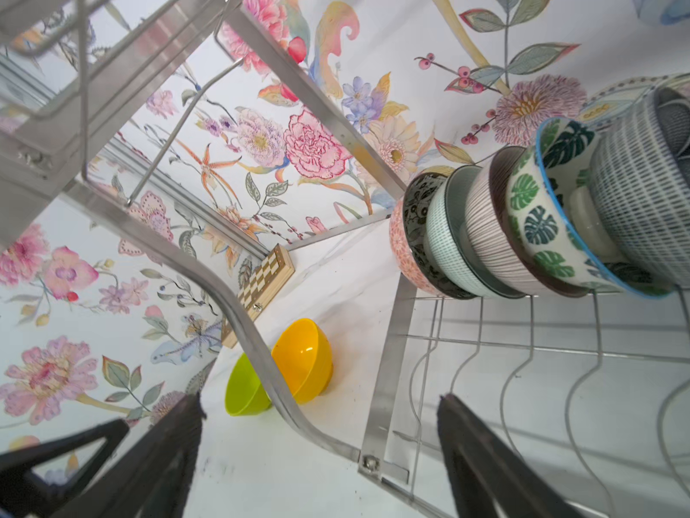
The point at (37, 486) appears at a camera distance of one hundred ninety-three millimetres.
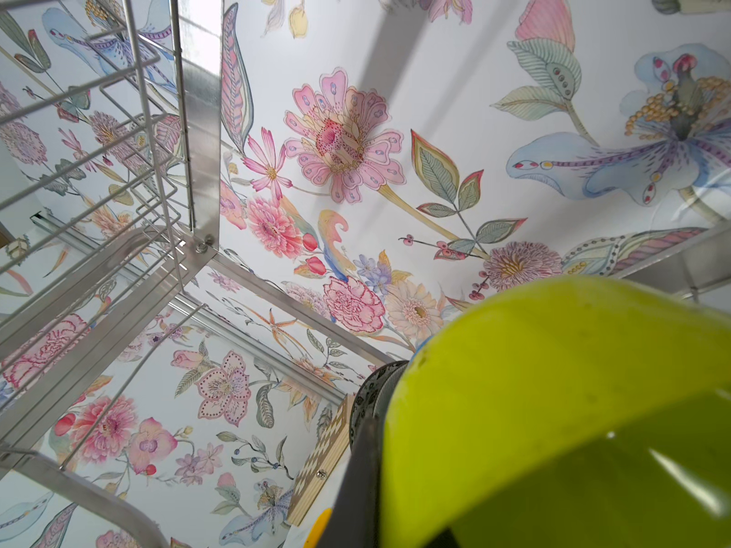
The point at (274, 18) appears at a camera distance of two hundred seventy-seven millimetres.
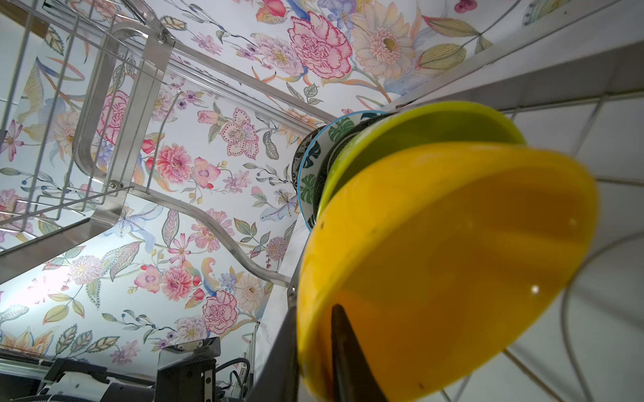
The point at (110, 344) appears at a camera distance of eight hundred three millimetres.
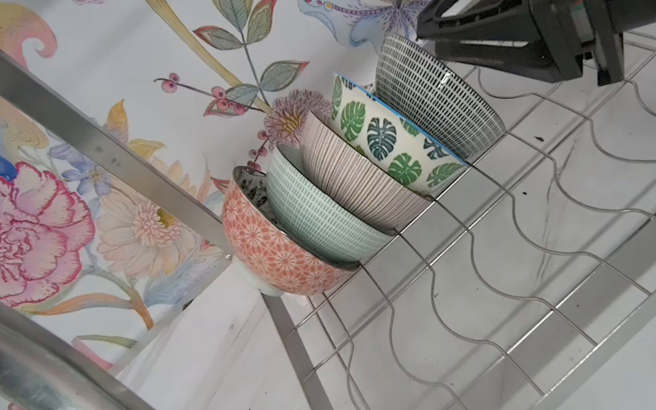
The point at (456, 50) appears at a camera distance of two hundred fifty millimetres.
